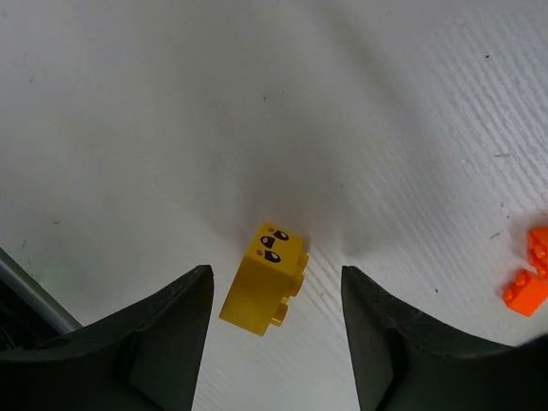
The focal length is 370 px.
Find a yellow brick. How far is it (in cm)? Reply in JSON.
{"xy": [265, 278], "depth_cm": 13.5}
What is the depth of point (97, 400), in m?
0.063
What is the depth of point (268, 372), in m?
0.193
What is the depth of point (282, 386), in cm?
19.6
